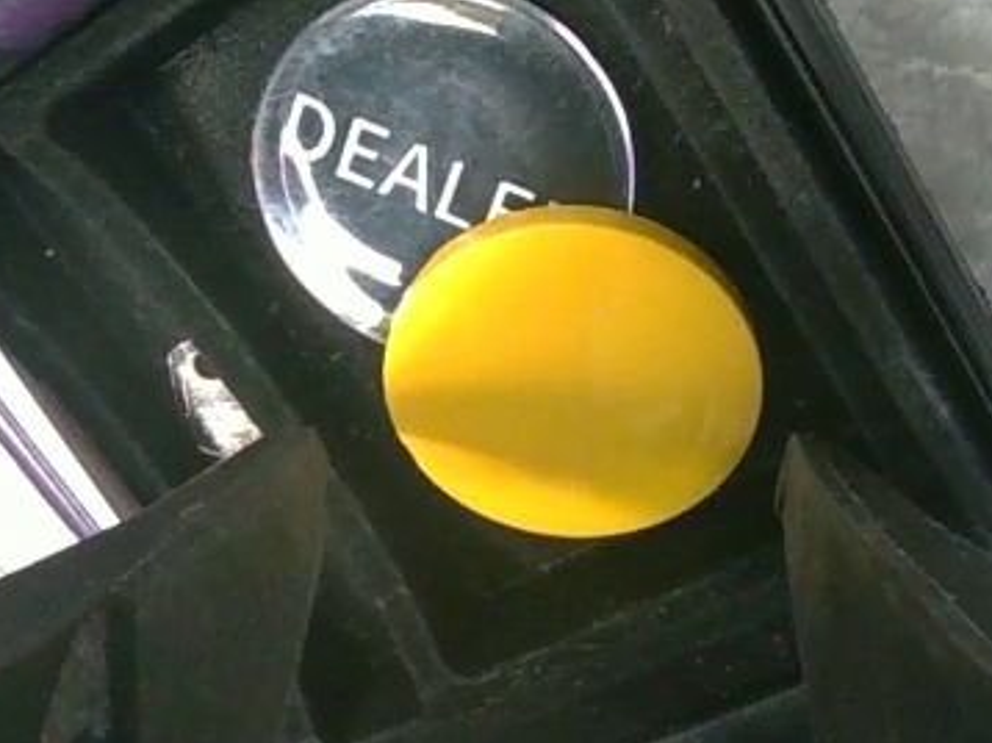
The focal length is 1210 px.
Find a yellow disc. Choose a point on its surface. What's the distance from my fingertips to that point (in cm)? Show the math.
Where the fingertips would meet: at (545, 453), depth ~ 14.9 cm
Yellow disc: at (574, 383), depth ~ 13.6 cm
Ahead = object depth - fingertip depth = 13.6 - 14.9 = -1.3 cm
Right of the fingertips ~ 0.4 cm
Down from the fingertips ~ -0.9 cm
Total distance = sqrt(ahead**2 + right**2 + down**2) = sqrt((-1.3)**2 + 0.4**2 + (-0.9)**2) = 1.6 cm
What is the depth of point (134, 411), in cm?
17.3
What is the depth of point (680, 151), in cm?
15.3
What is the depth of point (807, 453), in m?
0.134
